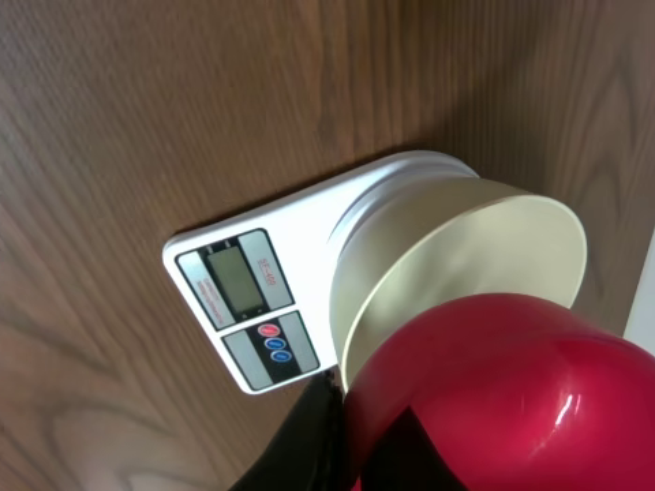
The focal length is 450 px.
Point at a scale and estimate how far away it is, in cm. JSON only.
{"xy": [285, 273], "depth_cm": 28.5}
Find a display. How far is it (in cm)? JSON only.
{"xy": [231, 268], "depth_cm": 27.0}
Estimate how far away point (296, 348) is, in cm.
32.7
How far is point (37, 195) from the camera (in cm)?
22.0
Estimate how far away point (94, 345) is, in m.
0.278
